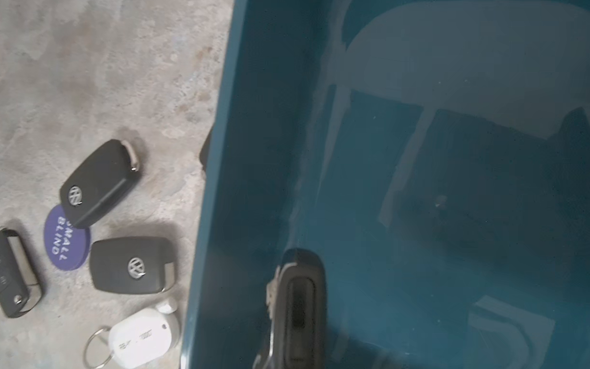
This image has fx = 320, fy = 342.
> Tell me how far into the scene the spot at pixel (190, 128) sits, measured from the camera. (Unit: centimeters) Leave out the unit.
21.3
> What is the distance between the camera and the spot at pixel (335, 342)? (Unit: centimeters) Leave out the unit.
16.5
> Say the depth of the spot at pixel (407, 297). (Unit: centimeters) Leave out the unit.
15.6
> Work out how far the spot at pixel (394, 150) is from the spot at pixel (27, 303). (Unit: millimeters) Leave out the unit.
290
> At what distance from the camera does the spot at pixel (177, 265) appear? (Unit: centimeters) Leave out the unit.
21.1
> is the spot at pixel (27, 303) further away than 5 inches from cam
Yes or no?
yes
